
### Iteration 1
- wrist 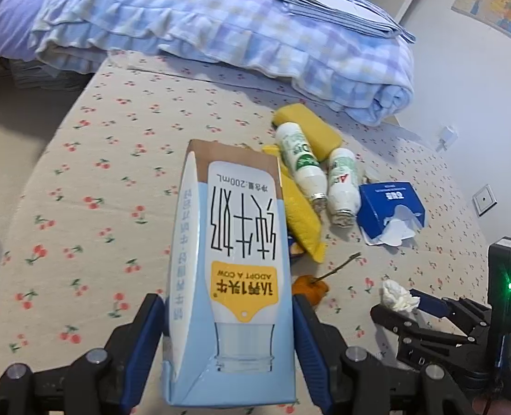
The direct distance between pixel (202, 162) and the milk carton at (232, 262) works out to 48 millimeters.
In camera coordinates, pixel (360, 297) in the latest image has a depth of 257 millimeters.
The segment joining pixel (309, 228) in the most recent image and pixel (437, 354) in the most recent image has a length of 149 millimeters.

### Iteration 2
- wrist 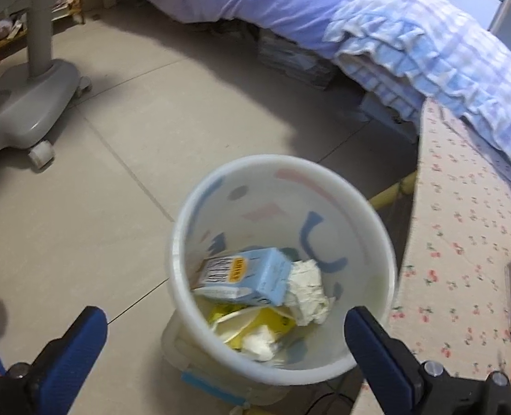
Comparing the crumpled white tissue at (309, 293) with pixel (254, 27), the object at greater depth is pixel (254, 27).

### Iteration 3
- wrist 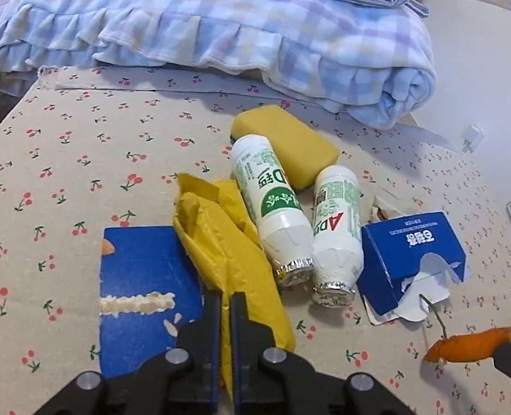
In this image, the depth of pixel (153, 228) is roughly 148 millimeters.

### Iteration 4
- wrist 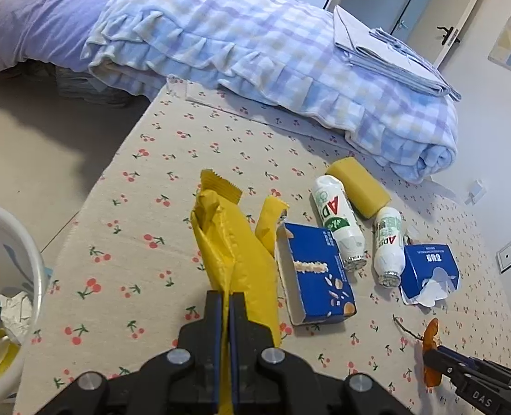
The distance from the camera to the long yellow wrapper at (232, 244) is 134 millimeters.
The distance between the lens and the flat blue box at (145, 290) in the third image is 123 millimeters.
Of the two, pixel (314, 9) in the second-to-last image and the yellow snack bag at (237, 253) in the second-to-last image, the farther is pixel (314, 9) in the second-to-last image.
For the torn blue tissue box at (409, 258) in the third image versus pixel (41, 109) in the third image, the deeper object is pixel (41, 109) in the third image.
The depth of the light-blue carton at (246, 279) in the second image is 270 millimeters.
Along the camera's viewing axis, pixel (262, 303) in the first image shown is 102 millimeters out.
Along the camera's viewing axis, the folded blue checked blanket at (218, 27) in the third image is 256 millimeters out.
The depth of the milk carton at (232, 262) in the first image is 106 millimeters.
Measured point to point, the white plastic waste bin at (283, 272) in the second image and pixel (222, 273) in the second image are 70 millimeters apart.
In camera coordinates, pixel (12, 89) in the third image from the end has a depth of 524 millimeters.
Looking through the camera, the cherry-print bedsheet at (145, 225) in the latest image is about 224 millimeters away.
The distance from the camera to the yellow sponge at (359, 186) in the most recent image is 351 millimeters.
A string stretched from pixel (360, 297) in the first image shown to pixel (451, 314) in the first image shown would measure 105 millimeters.
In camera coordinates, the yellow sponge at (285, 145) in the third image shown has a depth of 229 millimeters.
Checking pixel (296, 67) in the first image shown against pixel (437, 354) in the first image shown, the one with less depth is pixel (437, 354) in the first image shown.
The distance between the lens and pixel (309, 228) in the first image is 235 millimeters.
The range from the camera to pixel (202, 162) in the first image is 125 millimeters.
